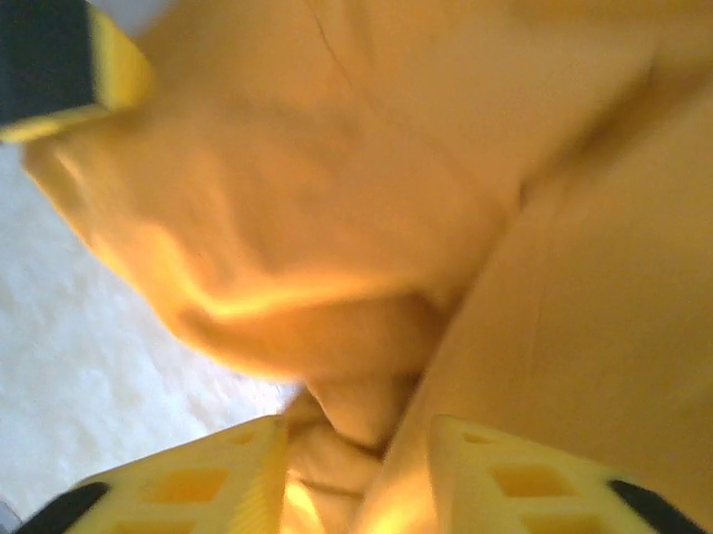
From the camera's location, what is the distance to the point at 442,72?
0.18 metres

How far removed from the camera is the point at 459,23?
0.614 feet

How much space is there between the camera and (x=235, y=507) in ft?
0.20

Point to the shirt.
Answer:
[334,167]

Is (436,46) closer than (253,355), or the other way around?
(253,355)

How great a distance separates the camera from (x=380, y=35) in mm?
198

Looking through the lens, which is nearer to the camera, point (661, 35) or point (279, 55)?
point (661, 35)

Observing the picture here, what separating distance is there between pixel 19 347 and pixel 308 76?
235mm

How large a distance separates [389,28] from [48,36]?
13.3cm

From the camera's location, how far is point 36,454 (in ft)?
0.82

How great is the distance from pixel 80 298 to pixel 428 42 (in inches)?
9.06

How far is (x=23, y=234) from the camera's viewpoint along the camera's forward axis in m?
0.27

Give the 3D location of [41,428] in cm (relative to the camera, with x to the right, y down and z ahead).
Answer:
(-18.1, 9.0, 24.9)

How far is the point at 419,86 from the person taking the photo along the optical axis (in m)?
0.19

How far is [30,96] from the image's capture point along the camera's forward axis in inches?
5.92

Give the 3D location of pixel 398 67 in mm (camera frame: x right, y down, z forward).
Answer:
(18, -91, 194)

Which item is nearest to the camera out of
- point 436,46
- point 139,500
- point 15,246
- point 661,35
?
point 139,500

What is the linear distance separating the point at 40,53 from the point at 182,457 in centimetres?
15.3
